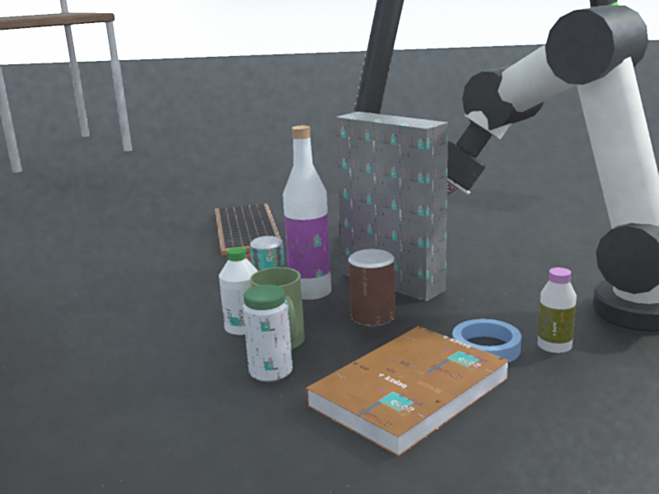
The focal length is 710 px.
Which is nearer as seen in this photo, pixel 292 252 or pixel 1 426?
pixel 1 426

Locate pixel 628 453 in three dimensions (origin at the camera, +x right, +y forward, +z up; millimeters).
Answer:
(348, 831, -241)

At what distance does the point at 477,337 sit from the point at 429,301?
0.481 feet

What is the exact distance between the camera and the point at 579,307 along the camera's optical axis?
119.2 centimetres

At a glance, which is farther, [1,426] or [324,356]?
[324,356]

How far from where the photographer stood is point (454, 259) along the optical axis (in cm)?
141.4

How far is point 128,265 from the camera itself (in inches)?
57.66

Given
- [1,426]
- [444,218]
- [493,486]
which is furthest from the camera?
[444,218]

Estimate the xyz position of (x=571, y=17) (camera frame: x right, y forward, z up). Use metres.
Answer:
(0.356, 1.048, 0.338)

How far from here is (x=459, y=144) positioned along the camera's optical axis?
4.515 ft

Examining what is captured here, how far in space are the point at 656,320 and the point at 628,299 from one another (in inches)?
2.14

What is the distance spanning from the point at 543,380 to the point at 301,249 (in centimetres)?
46.3

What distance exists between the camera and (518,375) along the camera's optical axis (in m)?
1.002

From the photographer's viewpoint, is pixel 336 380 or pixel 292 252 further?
pixel 292 252

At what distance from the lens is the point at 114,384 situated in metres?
1.028

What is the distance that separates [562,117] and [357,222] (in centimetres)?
169.6

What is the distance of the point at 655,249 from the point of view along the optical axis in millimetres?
1056

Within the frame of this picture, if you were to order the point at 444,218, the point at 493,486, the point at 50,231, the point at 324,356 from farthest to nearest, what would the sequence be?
the point at 50,231, the point at 444,218, the point at 324,356, the point at 493,486

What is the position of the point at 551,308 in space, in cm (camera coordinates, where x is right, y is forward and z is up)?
(32.3, 103.5, -8.9)

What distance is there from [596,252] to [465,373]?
0.333 metres

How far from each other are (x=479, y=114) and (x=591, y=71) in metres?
0.309

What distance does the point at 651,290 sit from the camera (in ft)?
3.632

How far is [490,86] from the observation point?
1.310 m
